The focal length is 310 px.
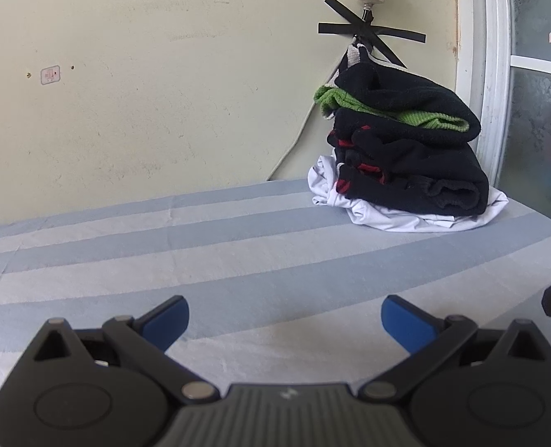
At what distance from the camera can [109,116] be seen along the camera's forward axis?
1.242 ft

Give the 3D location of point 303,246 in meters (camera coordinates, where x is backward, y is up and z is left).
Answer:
(-0.301, -0.023, -0.027)

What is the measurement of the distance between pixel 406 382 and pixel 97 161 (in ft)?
1.547

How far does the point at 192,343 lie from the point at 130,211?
0.263 meters

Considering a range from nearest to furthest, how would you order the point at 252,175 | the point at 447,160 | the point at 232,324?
the point at 232,324 → the point at 447,160 → the point at 252,175

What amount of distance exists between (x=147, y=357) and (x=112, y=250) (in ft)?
0.900

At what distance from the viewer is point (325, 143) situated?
0.506 metres

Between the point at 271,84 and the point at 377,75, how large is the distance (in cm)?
18.2

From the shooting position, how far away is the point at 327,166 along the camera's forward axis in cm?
38.8

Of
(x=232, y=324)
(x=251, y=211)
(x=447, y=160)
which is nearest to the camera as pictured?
(x=232, y=324)

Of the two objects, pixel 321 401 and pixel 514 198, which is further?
pixel 514 198

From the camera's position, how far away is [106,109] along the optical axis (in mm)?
372

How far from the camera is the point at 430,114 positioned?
288 millimetres

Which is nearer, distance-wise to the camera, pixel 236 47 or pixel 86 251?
pixel 86 251

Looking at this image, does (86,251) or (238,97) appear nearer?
(86,251)

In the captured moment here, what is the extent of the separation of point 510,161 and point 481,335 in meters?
0.615

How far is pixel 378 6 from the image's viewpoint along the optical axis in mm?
419

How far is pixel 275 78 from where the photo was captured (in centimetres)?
43.3

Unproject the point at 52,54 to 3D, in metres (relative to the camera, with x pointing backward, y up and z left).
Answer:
(-0.304, 0.243, 0.328)

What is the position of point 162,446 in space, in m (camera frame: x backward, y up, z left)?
(-0.042, -0.040, 0.021)

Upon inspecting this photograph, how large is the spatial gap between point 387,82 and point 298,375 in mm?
313

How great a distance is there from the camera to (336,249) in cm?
29.2

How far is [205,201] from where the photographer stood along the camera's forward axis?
1.364 feet
